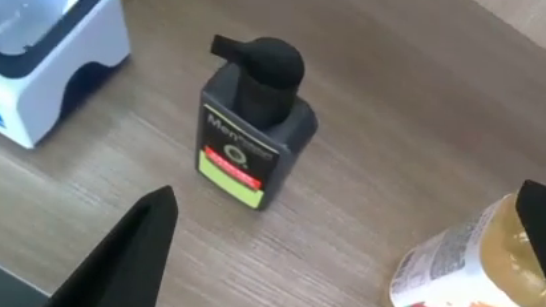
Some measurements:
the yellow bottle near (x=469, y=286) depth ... 22.1cm.
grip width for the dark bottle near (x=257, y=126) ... 6.7cm.
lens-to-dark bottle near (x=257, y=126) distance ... 23.3cm.
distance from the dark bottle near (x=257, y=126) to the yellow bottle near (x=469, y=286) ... 13.8cm.
